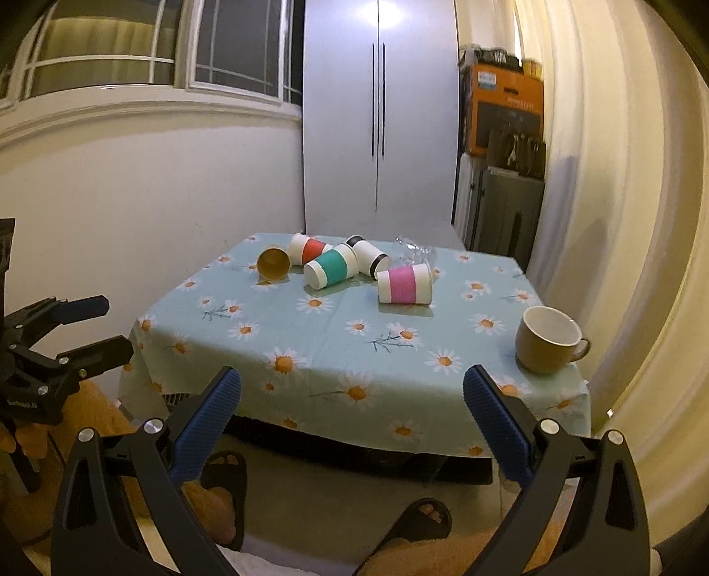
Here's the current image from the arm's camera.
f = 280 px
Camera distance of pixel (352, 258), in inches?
roughly 21.4 inches
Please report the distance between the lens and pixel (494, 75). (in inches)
roughly 38.7 inches
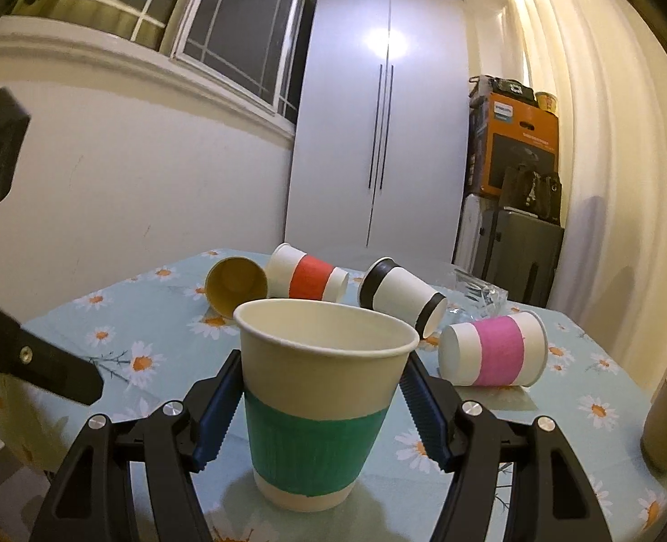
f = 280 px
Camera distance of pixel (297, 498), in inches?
roughly 3.6 inches
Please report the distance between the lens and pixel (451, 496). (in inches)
roughly 1.7 inches
